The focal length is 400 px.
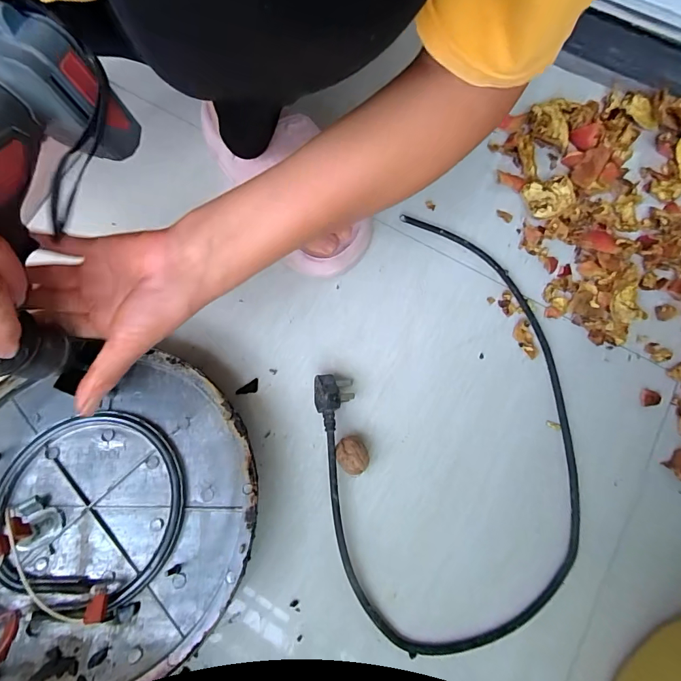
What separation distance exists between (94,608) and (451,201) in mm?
508

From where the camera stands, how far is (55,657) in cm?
30.0

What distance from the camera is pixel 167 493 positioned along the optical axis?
339 mm

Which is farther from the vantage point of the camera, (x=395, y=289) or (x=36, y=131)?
(x=395, y=289)

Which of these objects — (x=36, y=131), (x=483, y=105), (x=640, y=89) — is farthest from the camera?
(x=640, y=89)

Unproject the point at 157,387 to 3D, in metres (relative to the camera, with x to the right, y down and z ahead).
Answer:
(-0.170, 0.044, 0.370)

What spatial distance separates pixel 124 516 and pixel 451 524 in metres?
0.283

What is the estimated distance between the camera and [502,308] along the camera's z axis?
1.399ft

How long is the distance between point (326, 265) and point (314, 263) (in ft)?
0.045

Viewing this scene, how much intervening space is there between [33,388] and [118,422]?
3.64 inches

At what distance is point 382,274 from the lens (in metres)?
0.437

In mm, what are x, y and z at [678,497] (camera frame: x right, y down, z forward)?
(310, 144, 366)

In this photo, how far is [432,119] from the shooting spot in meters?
0.248

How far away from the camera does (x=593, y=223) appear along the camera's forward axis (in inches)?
17.75

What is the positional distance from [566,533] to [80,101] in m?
0.474

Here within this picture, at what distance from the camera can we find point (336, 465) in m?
0.367

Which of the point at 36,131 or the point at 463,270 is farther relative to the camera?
the point at 463,270

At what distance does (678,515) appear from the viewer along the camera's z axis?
1.159ft

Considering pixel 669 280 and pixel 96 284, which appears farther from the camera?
pixel 669 280

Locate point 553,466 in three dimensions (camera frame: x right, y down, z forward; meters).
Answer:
(0.201, 0.119, 0.378)

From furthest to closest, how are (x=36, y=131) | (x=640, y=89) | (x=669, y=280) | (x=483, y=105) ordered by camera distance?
1. (x=640, y=89)
2. (x=669, y=280)
3. (x=483, y=105)
4. (x=36, y=131)

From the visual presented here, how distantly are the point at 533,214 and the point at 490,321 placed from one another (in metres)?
0.139

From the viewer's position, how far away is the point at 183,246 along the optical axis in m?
0.258
